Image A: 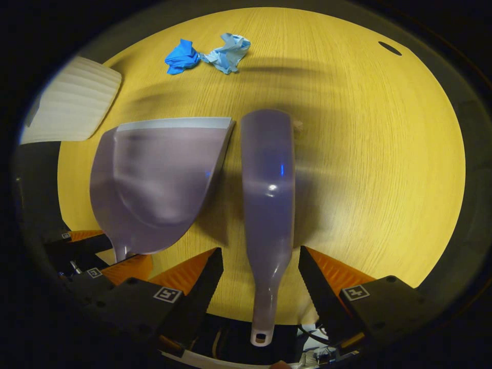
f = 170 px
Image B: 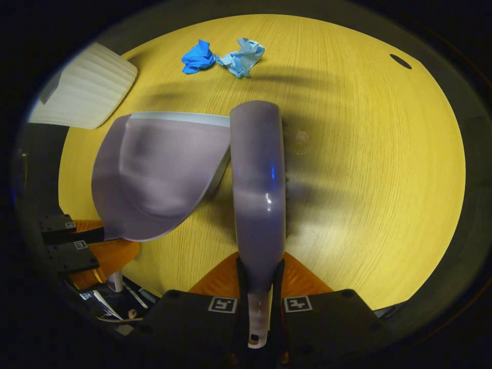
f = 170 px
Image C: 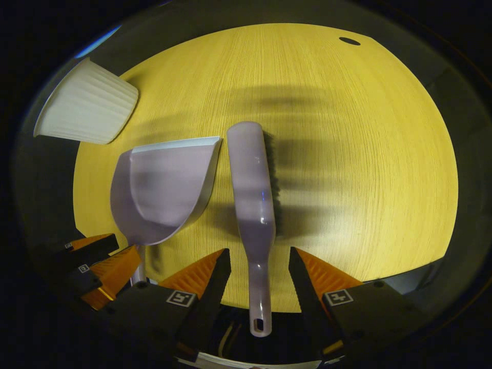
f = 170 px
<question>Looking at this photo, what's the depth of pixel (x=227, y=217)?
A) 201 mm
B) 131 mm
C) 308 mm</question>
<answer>A)</answer>
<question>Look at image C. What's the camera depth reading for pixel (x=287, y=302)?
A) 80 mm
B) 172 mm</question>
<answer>B)</answer>
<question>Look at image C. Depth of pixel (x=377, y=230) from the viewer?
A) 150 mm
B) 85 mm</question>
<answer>A)</answer>
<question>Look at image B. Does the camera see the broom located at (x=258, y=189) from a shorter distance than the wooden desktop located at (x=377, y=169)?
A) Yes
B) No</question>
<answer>A)</answer>
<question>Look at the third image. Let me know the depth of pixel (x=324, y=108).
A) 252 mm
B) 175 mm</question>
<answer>B)</answer>
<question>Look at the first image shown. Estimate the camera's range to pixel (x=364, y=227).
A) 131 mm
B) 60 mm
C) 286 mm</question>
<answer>A)</answer>
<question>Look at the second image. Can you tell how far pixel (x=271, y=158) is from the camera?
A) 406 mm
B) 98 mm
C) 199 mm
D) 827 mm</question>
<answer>B)</answer>
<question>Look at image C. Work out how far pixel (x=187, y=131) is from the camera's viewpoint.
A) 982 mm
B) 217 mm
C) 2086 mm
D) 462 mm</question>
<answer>B)</answer>
